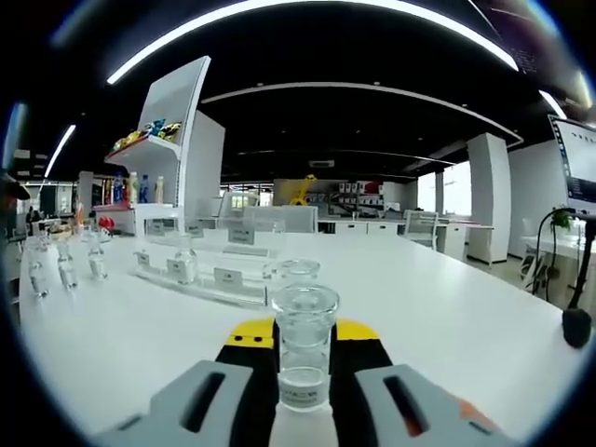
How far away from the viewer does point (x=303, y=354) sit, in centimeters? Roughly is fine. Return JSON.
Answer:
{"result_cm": 9}
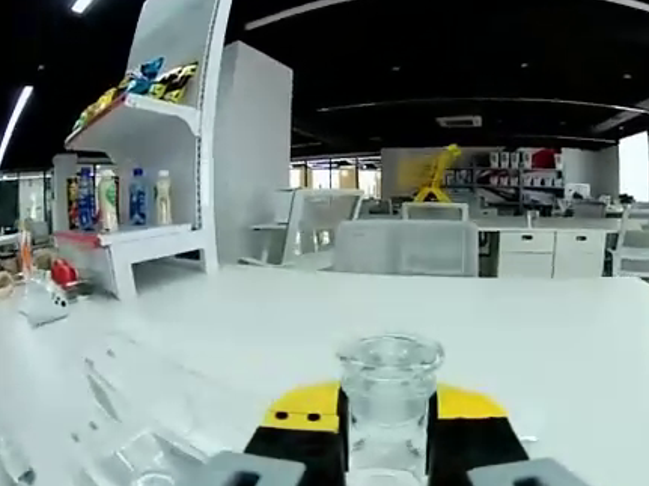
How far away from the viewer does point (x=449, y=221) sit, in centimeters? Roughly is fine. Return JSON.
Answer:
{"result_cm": 90}
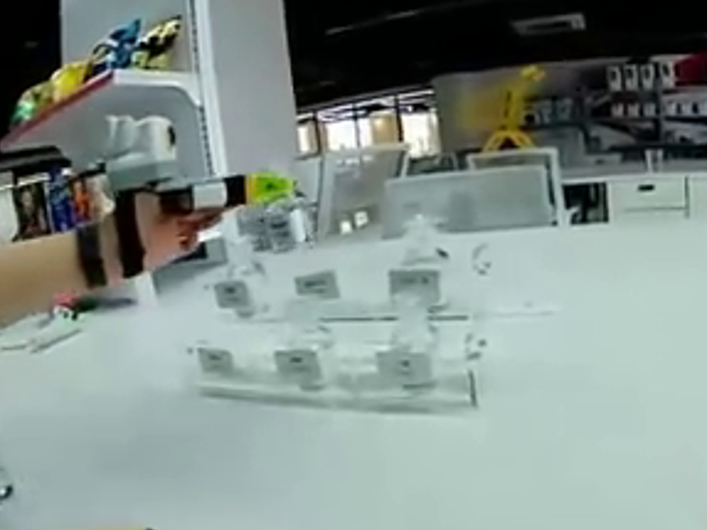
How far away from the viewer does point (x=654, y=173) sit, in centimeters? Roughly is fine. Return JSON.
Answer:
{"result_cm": 216}
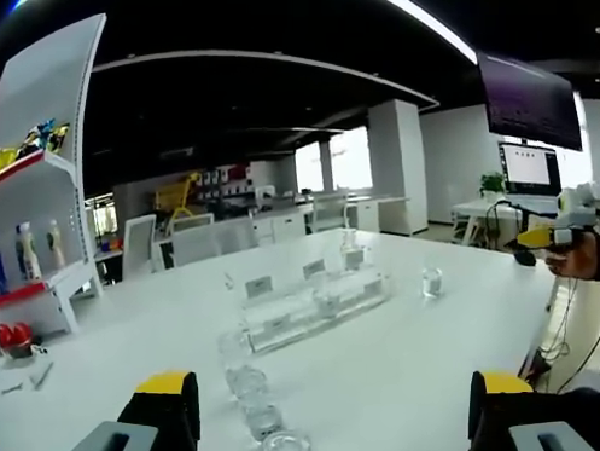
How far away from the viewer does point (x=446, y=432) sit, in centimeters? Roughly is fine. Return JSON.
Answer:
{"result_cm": 17}
